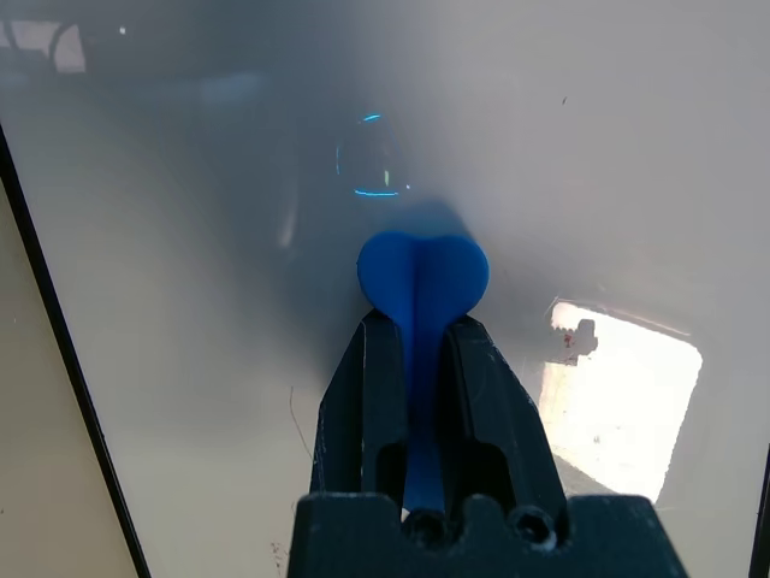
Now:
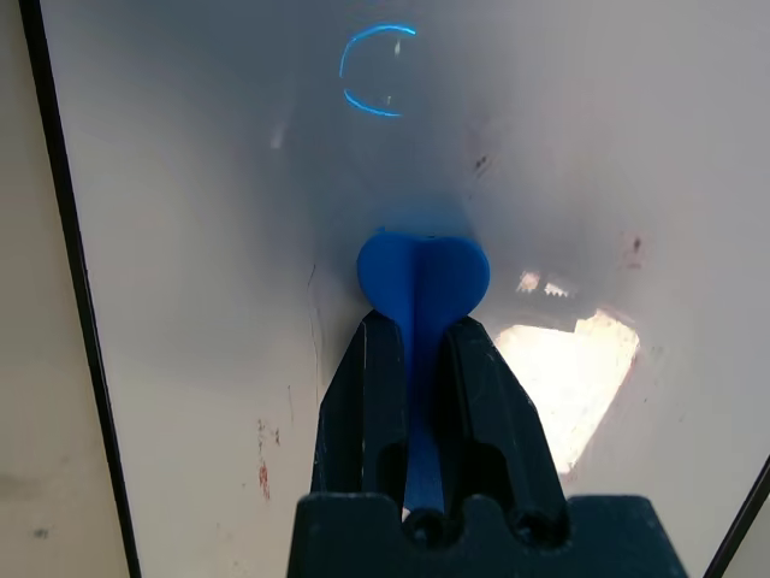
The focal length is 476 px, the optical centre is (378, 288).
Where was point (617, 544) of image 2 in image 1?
on the gripper
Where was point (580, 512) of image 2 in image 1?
on the gripper
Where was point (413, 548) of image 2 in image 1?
on the gripper
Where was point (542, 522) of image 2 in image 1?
on the gripper
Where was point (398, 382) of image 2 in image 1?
on the gripper
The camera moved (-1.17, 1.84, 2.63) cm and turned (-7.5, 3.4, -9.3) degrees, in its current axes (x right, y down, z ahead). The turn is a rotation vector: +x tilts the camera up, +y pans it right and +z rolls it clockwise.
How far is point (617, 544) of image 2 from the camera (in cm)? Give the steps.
Same point in image 1: it moves with the camera, so can't triangulate
Depth by eye ≈ 5.8 cm
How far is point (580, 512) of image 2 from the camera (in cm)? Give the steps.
Same point in image 1: it moves with the camera, so can't triangulate
Depth by eye ≈ 6.1 cm
